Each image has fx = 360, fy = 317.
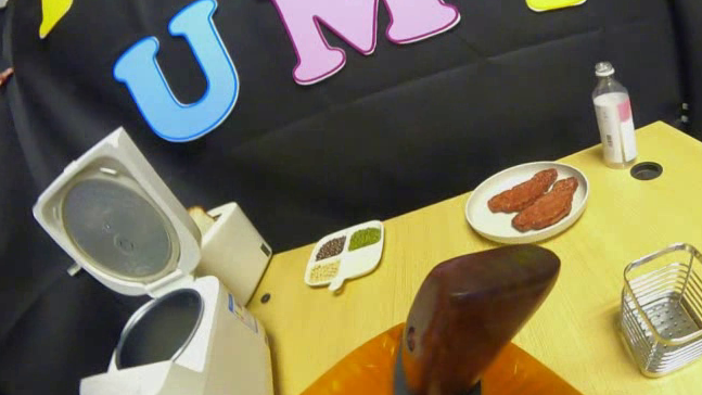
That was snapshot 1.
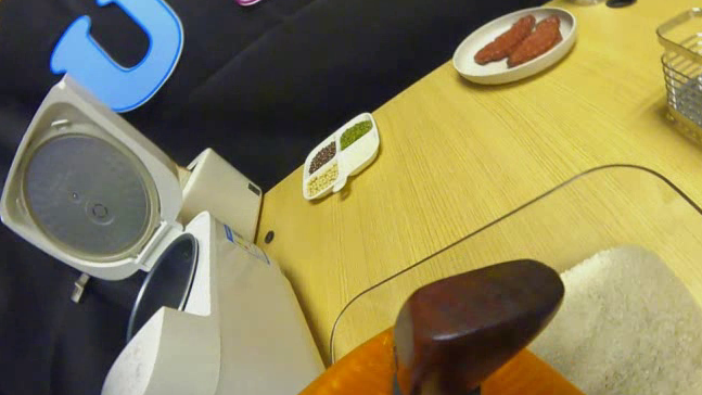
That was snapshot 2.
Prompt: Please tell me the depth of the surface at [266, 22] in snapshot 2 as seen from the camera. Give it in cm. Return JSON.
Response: {"estimate_cm": 58.1}

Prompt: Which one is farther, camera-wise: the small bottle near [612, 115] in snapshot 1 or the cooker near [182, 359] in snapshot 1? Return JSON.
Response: {"estimate": "small bottle"}

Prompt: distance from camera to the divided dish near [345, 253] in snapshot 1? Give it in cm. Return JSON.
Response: {"estimate_cm": 62.0}

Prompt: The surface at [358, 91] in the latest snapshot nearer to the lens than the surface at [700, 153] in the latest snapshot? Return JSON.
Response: {"estimate": false}

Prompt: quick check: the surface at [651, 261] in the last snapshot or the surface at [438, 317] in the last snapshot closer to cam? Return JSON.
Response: {"estimate": "surface at [438, 317] in the last snapshot"}

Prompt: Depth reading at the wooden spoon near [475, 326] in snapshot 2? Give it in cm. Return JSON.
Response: {"estimate_cm": 6.2}

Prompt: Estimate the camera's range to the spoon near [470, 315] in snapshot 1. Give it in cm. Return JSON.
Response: {"estimate_cm": 6.5}

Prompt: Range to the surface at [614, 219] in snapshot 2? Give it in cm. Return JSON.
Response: {"estimate_cm": 21.4}

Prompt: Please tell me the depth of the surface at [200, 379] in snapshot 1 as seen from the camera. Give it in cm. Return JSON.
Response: {"estimate_cm": 27.9}

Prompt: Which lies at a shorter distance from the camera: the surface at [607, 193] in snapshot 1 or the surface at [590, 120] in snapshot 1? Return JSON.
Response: {"estimate": "surface at [607, 193] in snapshot 1"}

